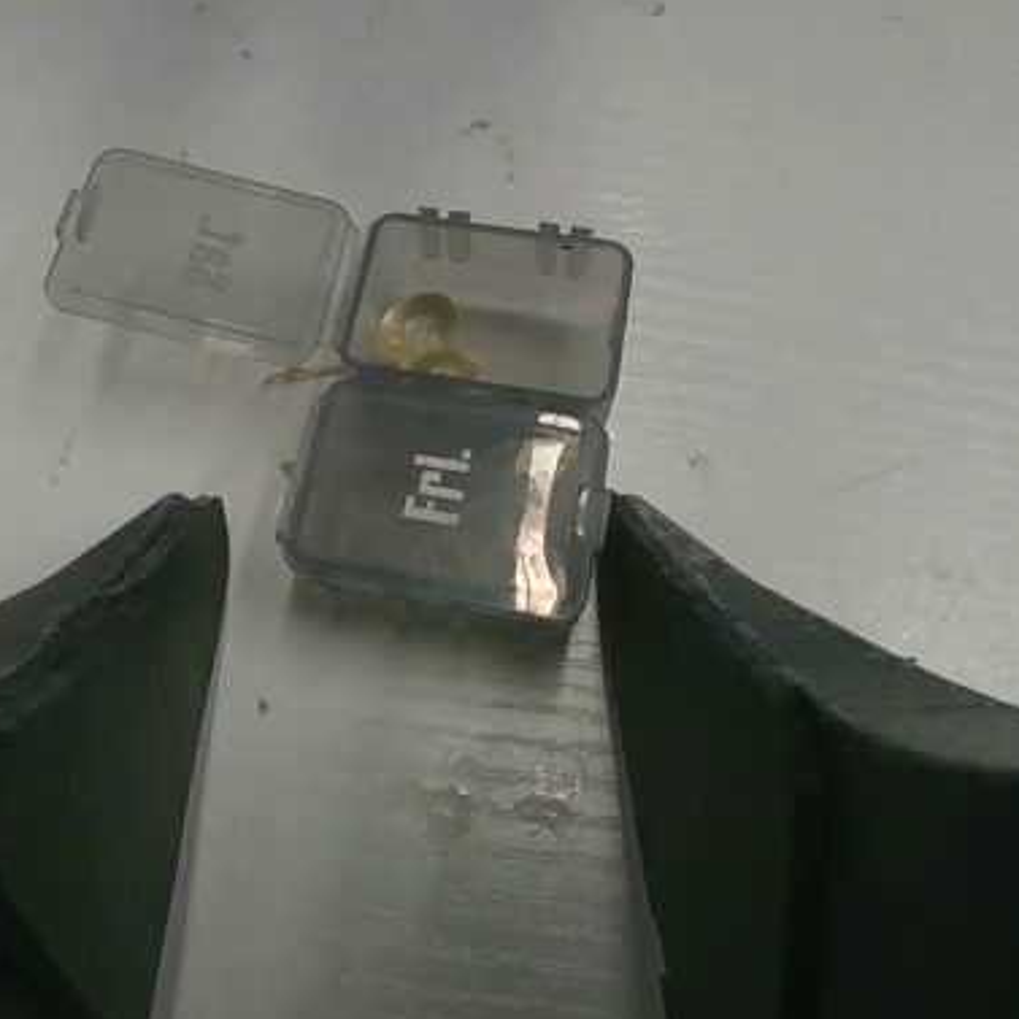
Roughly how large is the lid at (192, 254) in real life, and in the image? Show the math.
Actual size: about 3.9 cm
Opposite edges: (61, 221), (331, 290)
Size in the image = sqrt((331 - 61)^2 + (290 - 221)^2) = 279 px
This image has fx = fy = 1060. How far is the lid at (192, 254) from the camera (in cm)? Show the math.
Distance from the camera = focal length * actual size / size in the image = 1060 * 3.9 / 279 = 14.8 cm
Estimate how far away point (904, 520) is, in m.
0.152
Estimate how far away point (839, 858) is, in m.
0.064
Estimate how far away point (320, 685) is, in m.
0.147
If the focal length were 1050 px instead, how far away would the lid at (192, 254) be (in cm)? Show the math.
Distance from the camera = focal length * actual size / size in the image = 1050 * 3.9 / 279 = 14.7 cm
